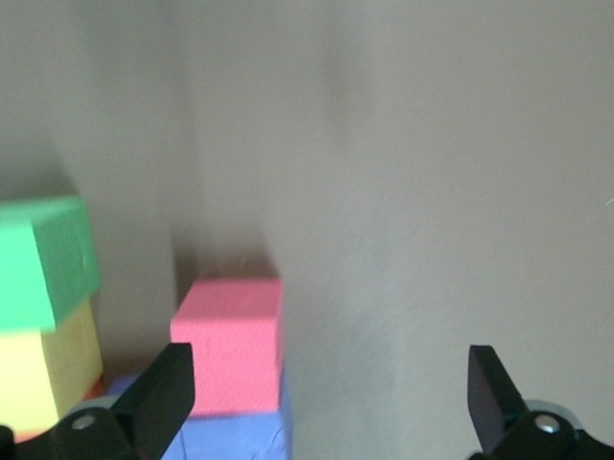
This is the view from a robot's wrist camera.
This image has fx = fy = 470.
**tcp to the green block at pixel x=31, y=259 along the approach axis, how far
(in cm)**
8.0 centimeters.

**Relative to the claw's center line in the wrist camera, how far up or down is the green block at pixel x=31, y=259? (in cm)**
Up: 2.2 centimeters.

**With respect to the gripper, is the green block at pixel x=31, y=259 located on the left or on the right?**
Left.

